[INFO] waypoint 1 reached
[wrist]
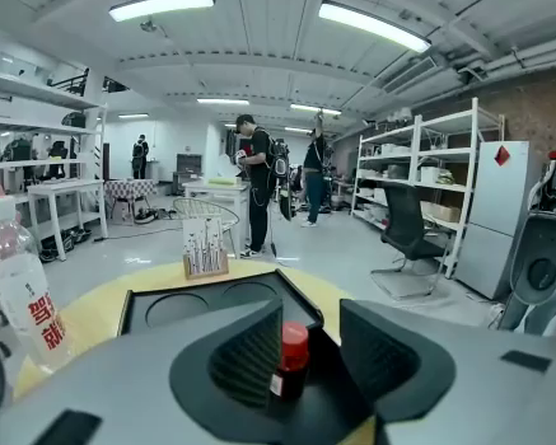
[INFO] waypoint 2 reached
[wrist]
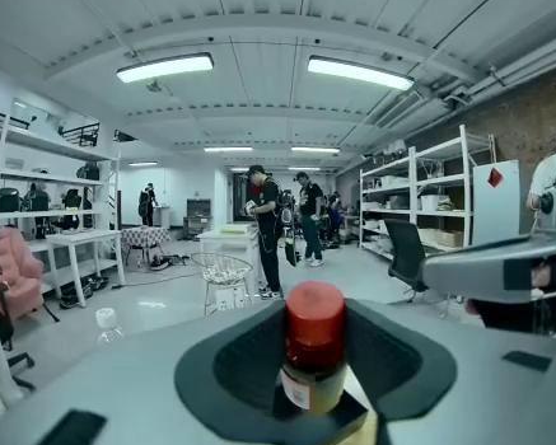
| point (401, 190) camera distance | 3.17 metres |
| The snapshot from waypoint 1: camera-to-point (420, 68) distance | 1.69 metres |
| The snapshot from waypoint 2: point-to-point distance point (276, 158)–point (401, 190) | 3.16 metres |
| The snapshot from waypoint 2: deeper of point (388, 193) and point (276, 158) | Point (276, 158) |
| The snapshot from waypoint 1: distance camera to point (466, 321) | 1.04 metres |
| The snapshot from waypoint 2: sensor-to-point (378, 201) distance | 4.26 metres |
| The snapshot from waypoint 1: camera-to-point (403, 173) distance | 2.75 metres |
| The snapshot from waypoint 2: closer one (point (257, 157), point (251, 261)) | Point (251, 261) |
